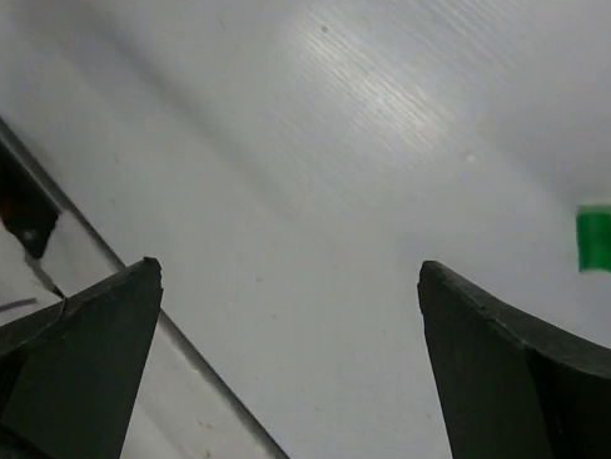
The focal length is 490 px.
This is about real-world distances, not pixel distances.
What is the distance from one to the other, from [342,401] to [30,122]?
38.1cm

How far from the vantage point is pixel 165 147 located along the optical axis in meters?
0.373

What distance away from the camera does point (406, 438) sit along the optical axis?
1.088 ft

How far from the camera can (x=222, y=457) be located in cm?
44.4

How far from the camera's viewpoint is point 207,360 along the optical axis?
0.422 meters

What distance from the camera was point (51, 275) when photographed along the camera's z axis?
1.684 ft

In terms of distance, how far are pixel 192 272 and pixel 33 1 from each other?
0.268 metres

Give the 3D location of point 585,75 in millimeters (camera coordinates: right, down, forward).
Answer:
(125, -69, 215)

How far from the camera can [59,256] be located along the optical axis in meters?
0.495

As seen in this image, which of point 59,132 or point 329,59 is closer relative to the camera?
point 329,59

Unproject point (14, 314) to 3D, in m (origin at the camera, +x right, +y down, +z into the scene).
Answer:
(-0.362, 0.105, 0.611)

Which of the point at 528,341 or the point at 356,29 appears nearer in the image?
the point at 528,341

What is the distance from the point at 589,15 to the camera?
0.208 metres

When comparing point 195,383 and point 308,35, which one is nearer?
point 308,35

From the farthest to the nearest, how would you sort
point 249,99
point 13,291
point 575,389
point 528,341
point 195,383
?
1. point 13,291
2. point 195,383
3. point 249,99
4. point 528,341
5. point 575,389

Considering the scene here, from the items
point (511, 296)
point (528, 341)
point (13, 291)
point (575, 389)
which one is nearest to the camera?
point (575, 389)

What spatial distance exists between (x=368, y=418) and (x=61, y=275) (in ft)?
1.124

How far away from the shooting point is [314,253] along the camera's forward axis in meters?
0.326

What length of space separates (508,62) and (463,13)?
1.28 inches

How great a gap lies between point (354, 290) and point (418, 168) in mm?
92

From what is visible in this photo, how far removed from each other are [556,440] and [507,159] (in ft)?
0.652

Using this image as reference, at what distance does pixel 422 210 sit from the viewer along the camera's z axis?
0.277m

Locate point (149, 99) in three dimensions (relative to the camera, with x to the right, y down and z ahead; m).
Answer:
(-0.118, -0.098, 0.367)
